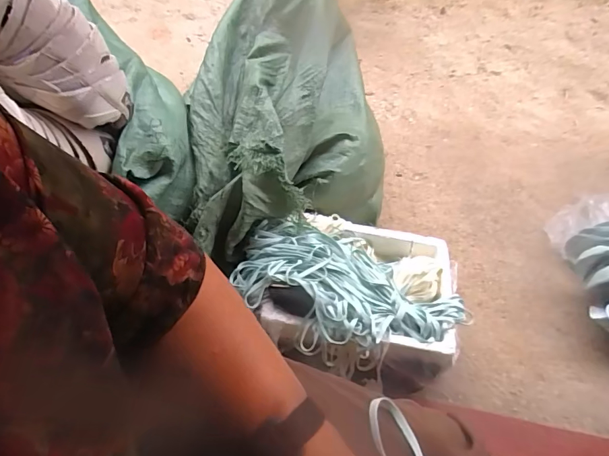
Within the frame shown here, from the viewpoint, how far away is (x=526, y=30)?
1.847m

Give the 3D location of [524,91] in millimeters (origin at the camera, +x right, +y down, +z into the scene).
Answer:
(784, -491, 1596)

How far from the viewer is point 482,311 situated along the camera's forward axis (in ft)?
3.273

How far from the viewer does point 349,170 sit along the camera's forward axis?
2.895 feet

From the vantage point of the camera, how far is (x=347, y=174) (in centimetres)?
88.1

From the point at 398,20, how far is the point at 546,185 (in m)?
0.991

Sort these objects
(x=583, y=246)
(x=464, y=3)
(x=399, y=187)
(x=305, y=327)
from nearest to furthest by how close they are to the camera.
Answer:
(x=305, y=327) → (x=583, y=246) → (x=399, y=187) → (x=464, y=3)

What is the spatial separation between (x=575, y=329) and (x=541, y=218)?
33.5cm

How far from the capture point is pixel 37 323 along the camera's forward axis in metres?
0.194

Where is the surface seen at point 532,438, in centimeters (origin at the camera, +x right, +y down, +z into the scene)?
(40.8, 38.1, 79.3)

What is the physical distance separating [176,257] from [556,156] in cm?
141.0

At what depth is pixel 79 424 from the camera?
0.204 m

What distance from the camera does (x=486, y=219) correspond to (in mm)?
1177

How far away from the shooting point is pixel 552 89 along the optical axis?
5.278 ft

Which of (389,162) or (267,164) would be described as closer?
(267,164)

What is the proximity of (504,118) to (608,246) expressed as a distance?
0.646 meters

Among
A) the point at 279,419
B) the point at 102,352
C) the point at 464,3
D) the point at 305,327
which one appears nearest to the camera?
the point at 102,352

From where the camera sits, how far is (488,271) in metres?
1.075

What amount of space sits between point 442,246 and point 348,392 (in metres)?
0.534

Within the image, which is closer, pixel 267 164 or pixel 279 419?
pixel 279 419

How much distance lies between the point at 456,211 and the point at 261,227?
2.000ft

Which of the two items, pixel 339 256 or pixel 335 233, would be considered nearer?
pixel 339 256

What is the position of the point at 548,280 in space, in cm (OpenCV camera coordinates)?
(58.0, 12.8, 106.4)
